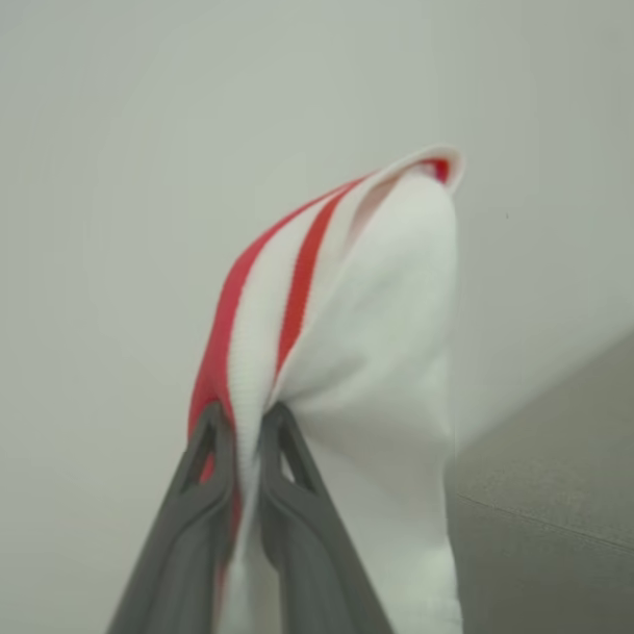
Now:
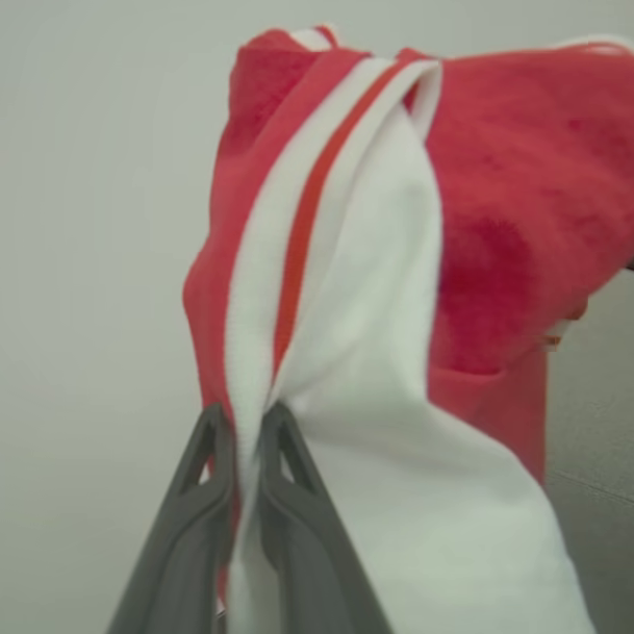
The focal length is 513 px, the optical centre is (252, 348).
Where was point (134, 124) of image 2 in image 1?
[204, 232]
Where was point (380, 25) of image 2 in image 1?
[433, 105]
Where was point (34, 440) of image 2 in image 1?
[120, 563]
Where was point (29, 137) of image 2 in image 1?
[105, 257]
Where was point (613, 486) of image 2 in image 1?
out of view
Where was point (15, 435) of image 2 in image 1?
[100, 559]
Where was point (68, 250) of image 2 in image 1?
[146, 363]
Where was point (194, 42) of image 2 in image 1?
[256, 146]
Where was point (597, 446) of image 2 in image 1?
out of view
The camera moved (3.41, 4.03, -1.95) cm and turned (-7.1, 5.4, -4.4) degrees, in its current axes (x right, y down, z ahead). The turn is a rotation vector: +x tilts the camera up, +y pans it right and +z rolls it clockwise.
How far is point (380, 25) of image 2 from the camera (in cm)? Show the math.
In image 1: (433, 105)
Lens distortion: too large to triangulate
Estimated depth ≈ 63.8 cm
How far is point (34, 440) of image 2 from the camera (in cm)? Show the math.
In image 1: (120, 563)
Lens distortion: small
Without the rotation = (120, 563) rotated by (7.1, -5.4, 4.4) degrees = (60, 485)
Parallax in y = 485 - 440 = 45 px
Pixels from centre = 485 - 348 = 137 px
Depth = (focal length × move down - pixels from centre × move ahead) / parallax = (513 × 4.03 - 137 × (-1.95)) / 45 = (2067.39 - (-267.15)) / 45 = 2334.54 / 45 = 51.9 cm
